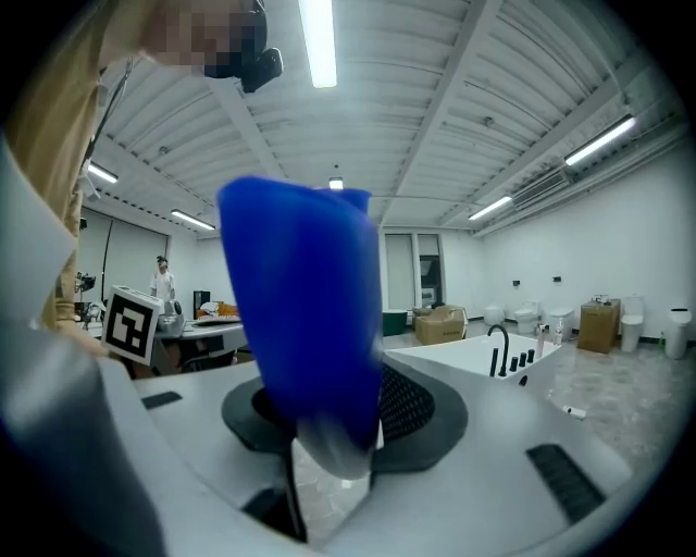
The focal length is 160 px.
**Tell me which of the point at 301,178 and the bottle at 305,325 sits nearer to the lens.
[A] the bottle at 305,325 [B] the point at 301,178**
A

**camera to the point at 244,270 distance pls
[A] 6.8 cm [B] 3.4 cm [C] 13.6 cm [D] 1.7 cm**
A

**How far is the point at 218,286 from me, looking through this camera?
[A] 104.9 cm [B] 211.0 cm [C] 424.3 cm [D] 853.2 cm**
C

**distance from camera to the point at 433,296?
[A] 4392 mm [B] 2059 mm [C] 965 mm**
A

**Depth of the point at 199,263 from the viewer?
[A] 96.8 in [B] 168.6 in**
B

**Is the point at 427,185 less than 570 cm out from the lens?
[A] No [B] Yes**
B

